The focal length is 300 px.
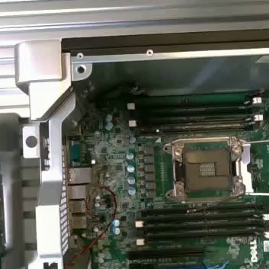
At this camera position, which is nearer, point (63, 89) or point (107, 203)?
point (63, 89)

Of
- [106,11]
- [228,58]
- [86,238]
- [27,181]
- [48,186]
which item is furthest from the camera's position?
[106,11]

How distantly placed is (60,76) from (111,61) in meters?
0.038

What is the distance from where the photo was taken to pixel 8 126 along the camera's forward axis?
0.375 meters

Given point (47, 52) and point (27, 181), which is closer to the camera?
point (47, 52)

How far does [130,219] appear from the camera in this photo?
350 mm

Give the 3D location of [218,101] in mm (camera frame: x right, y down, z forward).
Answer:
(101, -39, 373)

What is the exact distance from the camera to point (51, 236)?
199 mm

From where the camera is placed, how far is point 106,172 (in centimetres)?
35.5

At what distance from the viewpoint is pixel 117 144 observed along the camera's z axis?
14.22 inches

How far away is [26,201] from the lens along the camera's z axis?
0.365 metres

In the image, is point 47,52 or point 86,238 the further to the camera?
point 86,238

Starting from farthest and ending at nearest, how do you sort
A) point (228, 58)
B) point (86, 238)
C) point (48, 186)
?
1. point (86, 238)
2. point (228, 58)
3. point (48, 186)

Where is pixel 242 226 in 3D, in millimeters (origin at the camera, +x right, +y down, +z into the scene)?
(128, 109, 355)

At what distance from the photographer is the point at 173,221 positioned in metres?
0.351

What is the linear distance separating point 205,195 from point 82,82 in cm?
21.4

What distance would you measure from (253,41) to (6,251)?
0.335 m

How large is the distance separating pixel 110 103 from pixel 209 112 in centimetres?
11.9

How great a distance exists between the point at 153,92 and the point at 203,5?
0.138m

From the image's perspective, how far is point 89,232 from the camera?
346 mm

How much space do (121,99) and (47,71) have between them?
6.33 inches

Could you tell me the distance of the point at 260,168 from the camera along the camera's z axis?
36.8 centimetres

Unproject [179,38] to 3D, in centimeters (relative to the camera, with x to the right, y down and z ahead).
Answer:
(3.2, -6.8, 22.2)
